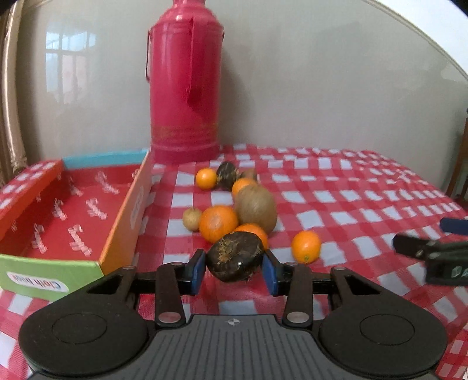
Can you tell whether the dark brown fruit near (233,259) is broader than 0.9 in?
Yes.
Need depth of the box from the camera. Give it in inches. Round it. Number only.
10
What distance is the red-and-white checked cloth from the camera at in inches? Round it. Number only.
13
